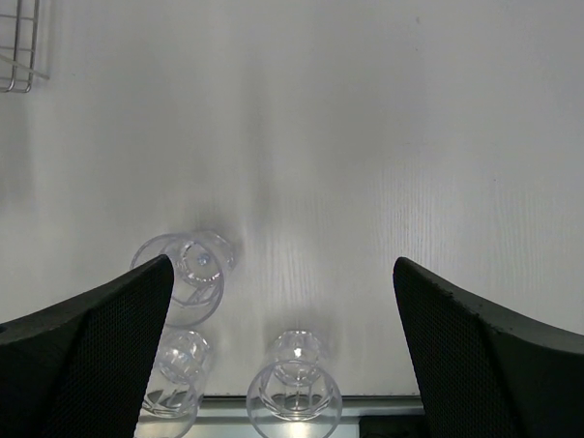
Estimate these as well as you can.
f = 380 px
**What distance separates the surface at x=379, y=265 from the surface at x=70, y=270?**
340 mm

**what depth is the surface at x=22, y=173 at**
408 mm

**Between the surface at x=320, y=339 and the surface at x=394, y=374, what's the distance?**
89 mm

**How far do you reckon the surface at x=270, y=125 is from the surface at x=135, y=222?**
179 mm

**So is the surface at x=135, y=222 further from the camera than 300 mm, would you say? Answer yes or no.**
yes

